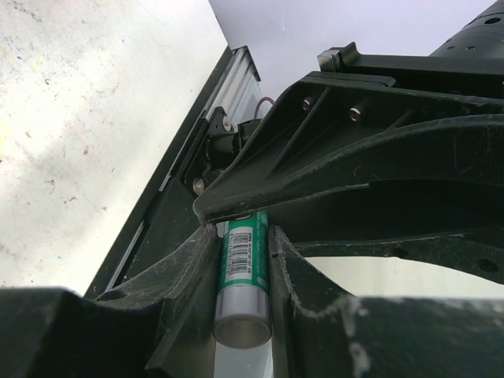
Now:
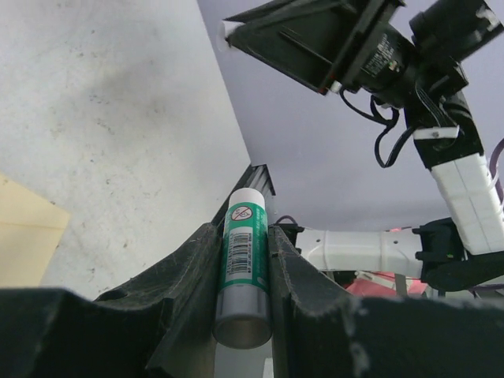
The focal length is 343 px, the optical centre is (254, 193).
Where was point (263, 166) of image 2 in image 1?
[243, 49]
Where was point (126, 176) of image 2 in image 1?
[70, 73]
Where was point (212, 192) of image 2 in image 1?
[185, 83]
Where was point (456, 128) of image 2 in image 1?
out of view
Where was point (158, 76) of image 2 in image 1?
out of view
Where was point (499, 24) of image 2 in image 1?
out of view
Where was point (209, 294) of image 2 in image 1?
on the gripper
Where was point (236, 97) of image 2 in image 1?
out of view
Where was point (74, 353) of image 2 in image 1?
on the gripper
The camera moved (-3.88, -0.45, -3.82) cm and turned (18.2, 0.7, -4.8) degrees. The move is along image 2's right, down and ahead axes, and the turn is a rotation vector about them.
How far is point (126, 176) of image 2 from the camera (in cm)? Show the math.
Same point in image 1: (70, 73)
Lens distortion: small
Without the rotation = (70, 73) rotated by (-18.2, -0.7, 4.8) degrees = (82, 172)
Shift in x = 82 - 126 = -44 px
Pixels from centre = 82 - 254 = -172 px
Depth = (focal length * move right - pixels from centre * move ahead) / shift = (343 * (-3.88) - (-172) * (-3.82)) / (-44) = (-1330.84 - 657.04) / (-44) = -1987.88 / (-44) = 45.2 cm
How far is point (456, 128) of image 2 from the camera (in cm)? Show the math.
Same point in image 1: out of view, so can't triangulate
Depth by eye ~ 32.6 cm
